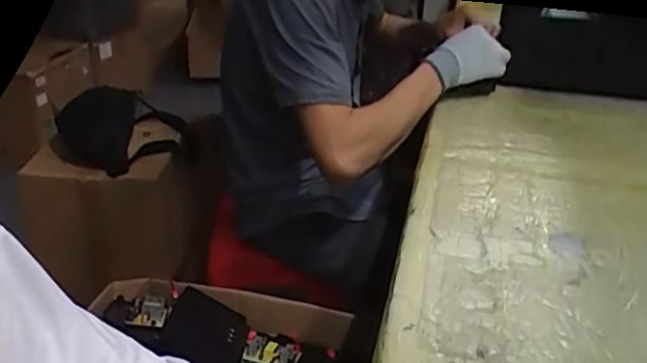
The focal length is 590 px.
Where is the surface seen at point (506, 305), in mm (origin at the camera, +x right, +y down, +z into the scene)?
(176, 119, 571)

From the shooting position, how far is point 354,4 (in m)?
1.012

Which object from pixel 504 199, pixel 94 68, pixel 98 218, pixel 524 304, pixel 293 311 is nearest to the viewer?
pixel 524 304

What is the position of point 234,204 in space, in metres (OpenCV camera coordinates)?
(-0.176, 0.045, 1.168)

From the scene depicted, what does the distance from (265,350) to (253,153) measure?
1.136ft

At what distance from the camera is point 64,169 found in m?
1.122

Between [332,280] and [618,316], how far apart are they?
2.050ft

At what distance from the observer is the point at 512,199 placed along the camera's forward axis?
2.458 feet

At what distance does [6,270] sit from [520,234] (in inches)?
21.67

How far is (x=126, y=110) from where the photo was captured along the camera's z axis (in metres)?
1.220

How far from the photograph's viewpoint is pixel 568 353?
516mm

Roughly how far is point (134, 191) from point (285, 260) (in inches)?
14.14

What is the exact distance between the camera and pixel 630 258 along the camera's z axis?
652mm

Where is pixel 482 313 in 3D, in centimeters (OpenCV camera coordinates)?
(14.9, 12.4, 55.7)

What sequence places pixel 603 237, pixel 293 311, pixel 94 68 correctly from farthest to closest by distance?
pixel 94 68 > pixel 293 311 > pixel 603 237

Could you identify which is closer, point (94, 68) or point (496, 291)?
point (496, 291)

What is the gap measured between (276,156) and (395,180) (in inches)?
12.70

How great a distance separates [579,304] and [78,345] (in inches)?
18.35

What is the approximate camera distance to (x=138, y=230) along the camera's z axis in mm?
1238

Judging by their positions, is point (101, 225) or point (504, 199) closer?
point (504, 199)

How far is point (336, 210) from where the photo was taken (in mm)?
1074

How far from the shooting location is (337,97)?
85.0 cm

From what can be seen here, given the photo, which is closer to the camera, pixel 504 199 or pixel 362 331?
pixel 504 199
